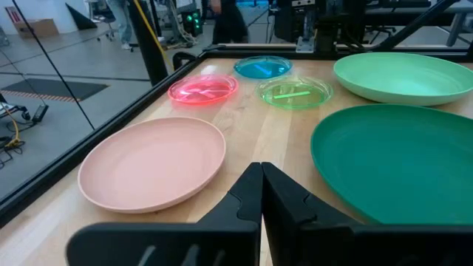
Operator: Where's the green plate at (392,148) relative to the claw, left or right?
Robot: right
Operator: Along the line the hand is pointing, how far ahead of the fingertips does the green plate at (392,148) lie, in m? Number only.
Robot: 0.222
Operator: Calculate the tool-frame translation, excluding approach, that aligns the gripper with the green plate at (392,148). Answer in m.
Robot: right: 0.212; down: 0.080
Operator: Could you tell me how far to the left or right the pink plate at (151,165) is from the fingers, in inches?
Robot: left: 5.6
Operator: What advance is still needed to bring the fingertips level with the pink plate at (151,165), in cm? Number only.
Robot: 22.8
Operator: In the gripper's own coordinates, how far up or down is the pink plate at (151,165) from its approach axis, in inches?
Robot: down: 4.4
